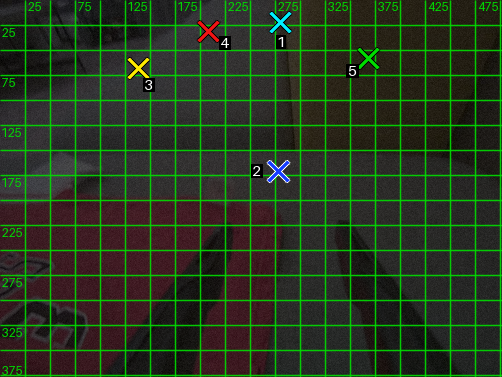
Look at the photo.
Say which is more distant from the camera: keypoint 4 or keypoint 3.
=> Keypoint 4.
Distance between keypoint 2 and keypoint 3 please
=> 0.668 m.
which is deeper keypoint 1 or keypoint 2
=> Keypoint 1.
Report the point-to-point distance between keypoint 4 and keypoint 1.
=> 0.543 m.
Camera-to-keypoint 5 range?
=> 0.394 m.
